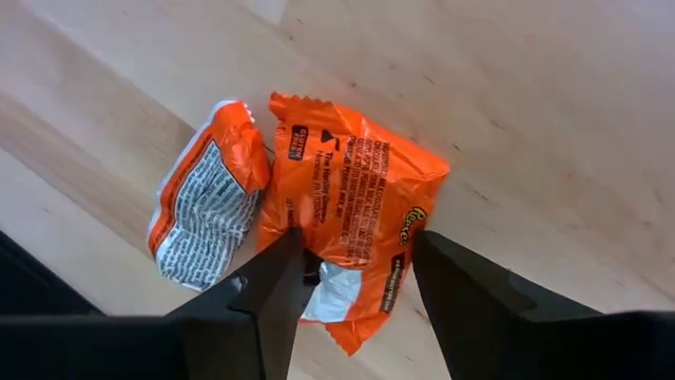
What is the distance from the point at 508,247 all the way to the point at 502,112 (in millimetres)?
38

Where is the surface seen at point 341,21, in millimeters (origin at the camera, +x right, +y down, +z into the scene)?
(2, -44, 90)

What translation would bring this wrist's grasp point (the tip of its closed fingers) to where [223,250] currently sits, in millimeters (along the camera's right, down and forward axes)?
(-48, 2, 5)

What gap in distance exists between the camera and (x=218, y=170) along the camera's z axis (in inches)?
3.90

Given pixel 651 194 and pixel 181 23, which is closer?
pixel 651 194

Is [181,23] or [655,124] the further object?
[181,23]

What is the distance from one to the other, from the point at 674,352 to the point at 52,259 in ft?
0.804

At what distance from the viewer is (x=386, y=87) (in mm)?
92

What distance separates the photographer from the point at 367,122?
91 mm

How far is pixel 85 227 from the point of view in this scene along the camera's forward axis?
0.541ft

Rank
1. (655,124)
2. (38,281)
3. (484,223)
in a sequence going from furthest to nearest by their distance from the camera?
(38,281)
(484,223)
(655,124)

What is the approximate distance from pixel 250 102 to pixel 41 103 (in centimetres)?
10.4

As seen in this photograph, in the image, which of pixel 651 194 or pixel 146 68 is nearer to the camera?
pixel 651 194

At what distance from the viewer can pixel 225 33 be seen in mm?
102

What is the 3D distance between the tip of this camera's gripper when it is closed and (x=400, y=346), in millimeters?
44

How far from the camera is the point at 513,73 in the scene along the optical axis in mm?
81

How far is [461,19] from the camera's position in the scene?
80 millimetres

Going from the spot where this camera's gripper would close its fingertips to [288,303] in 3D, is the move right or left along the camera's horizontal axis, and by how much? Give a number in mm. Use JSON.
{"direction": "left", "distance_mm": 21}

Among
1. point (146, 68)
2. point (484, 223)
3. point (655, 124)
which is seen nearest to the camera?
point (655, 124)

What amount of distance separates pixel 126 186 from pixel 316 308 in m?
0.097

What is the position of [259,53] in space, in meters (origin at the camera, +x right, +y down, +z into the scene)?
(-0.022, -0.040, 0.101)

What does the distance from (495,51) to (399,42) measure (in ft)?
0.075

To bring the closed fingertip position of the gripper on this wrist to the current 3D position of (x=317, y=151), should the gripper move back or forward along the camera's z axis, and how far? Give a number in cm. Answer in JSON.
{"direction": "back", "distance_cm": 1.9}

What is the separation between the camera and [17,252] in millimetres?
198

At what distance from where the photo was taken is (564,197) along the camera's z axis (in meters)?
0.087

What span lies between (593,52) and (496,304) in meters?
0.059

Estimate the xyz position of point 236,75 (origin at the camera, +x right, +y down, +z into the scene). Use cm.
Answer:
(-3.1, -3.5, 10.6)
